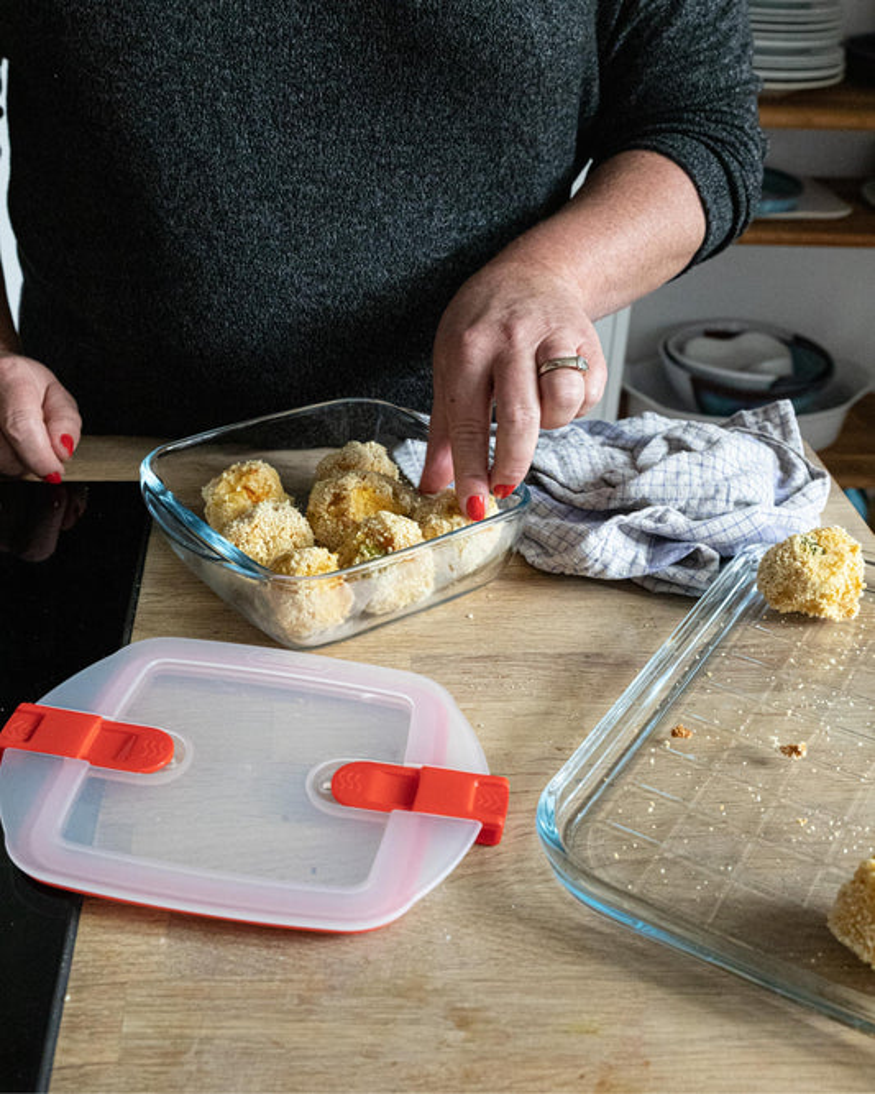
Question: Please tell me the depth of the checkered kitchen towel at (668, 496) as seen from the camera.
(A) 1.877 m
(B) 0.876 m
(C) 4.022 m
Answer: B

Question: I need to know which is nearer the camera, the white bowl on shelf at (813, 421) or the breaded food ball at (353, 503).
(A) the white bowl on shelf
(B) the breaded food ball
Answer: B

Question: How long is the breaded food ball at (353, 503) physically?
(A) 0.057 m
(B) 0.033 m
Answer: A

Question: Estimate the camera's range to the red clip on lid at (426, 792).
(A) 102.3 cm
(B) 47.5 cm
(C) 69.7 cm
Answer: C

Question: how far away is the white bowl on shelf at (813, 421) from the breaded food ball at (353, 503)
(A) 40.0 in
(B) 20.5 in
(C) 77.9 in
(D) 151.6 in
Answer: A

